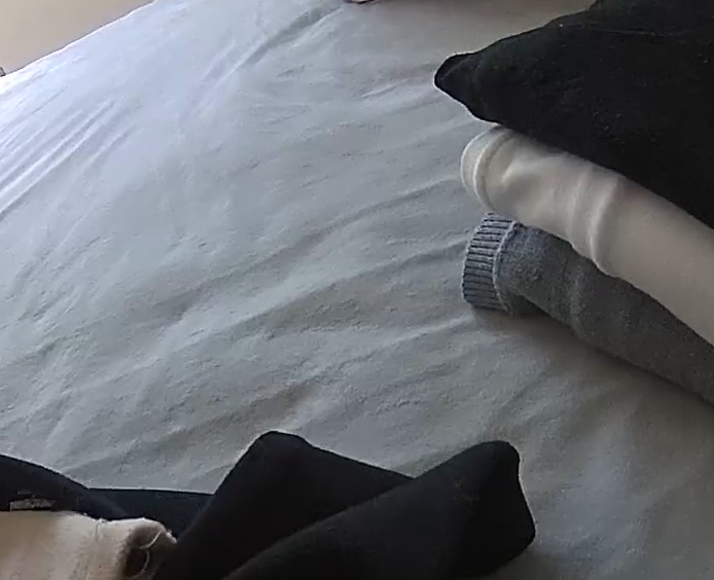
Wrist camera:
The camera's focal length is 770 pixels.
Is the surface at (535, 34) or the surface at (705, 28) the nearer one? the surface at (705, 28)
For this image, determine the depth of the surface at (637, 491). In inches, please. 9.2 inches
Tell me the distance from the camera to the surface at (282, 305). In inches, please. 15.0 inches
